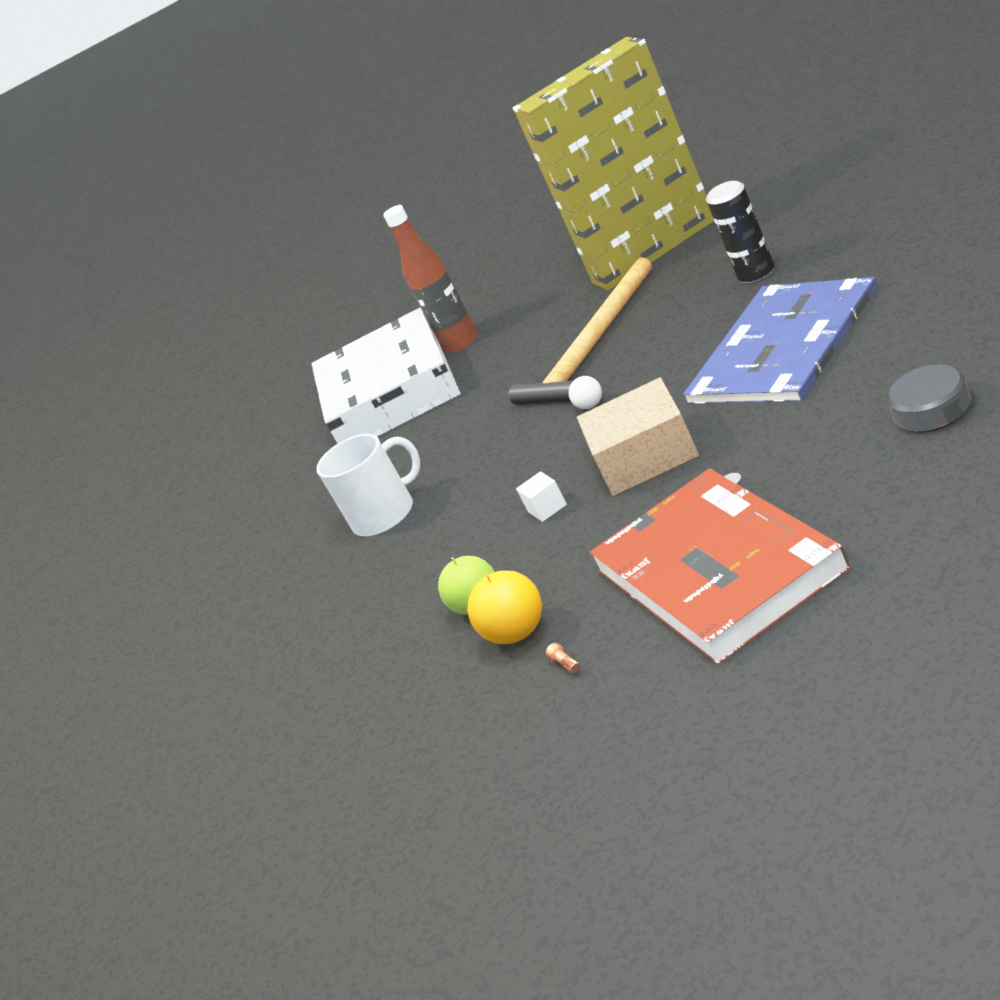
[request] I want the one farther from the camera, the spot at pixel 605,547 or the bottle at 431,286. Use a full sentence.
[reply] Of the spot at pixel 605,547 and the bottle at 431,286, the camera is farther from the bottle at 431,286.
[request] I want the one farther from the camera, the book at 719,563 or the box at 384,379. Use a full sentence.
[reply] Of the book at 719,563 and the box at 384,379, the camera is farther from the box.
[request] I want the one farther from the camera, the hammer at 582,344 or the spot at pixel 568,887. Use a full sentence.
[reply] Of the hammer at 582,344 and the spot at pixel 568,887, the camera is farther from the hammer at 582,344.
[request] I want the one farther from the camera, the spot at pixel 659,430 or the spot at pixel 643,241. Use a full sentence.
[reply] Of the spot at pixel 659,430 and the spot at pixel 643,241, the camera is farther from the spot at pixel 643,241.
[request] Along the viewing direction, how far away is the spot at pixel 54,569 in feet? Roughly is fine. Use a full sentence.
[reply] The camera is separated from the spot at pixel 54,569 by 8 feet.
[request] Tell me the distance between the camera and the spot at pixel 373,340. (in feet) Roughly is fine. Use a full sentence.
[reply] The distance from the camera to the spot at pixel 373,340 is 8 feet.
